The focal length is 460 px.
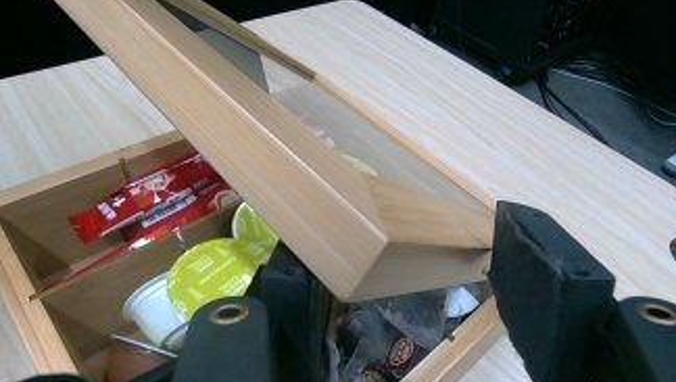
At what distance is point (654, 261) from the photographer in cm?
36.0

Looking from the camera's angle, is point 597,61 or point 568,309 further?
point 597,61

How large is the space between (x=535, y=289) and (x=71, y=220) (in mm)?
252

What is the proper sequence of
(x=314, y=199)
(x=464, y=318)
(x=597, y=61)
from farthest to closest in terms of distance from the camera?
(x=597, y=61)
(x=464, y=318)
(x=314, y=199)

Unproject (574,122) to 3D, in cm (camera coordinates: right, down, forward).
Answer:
(88.5, -25.8, 163.4)

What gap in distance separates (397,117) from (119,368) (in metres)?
0.342

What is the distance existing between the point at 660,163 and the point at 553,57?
1.881ft

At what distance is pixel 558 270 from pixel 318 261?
0.127 ft

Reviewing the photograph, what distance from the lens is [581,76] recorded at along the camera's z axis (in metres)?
1.891

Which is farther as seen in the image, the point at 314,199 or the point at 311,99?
the point at 311,99

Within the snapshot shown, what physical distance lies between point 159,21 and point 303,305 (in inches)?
3.38

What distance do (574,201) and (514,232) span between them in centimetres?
37.2

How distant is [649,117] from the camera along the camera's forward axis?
1712 mm

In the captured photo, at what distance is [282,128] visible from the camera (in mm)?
91

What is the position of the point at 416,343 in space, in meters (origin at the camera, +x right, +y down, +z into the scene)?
(0.040, 0.077, 0.224)

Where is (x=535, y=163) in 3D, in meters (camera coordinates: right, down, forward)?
(0.197, -0.027, 0.439)

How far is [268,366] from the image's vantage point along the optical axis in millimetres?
57

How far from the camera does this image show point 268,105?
10.0 cm

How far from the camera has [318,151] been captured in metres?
0.091

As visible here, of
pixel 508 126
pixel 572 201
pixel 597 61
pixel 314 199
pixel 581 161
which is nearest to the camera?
pixel 314 199

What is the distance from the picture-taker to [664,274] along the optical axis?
0.351 m

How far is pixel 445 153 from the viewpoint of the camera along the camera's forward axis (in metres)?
0.438

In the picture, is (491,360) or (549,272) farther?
(491,360)
